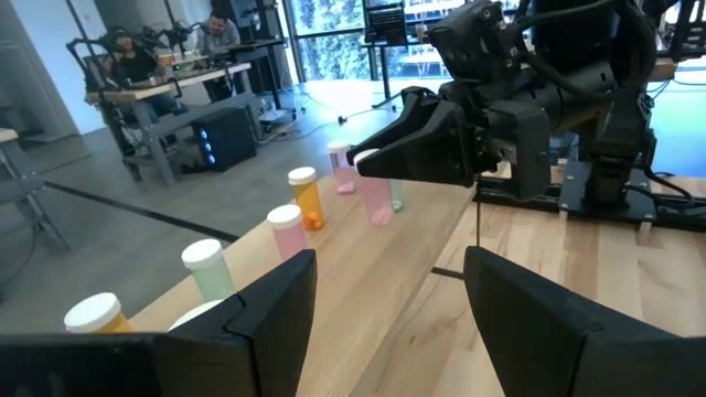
The pink bottle at (x=285, y=215) is at a depth of 28.2 centimeters.
In its own frame, the gripper should go toward the white cap at (x=94, y=312) by 16.2 centimeters left and 7.5 centimeters down.
The forward distance from the fingertips along the gripper's pointing direction to the white cap at (x=94, y=312) is 7.3 centimeters.
With respect to the gripper tips, the lateral displacement of the pink bottle at (x=285, y=215) is 6.7 centimeters left.
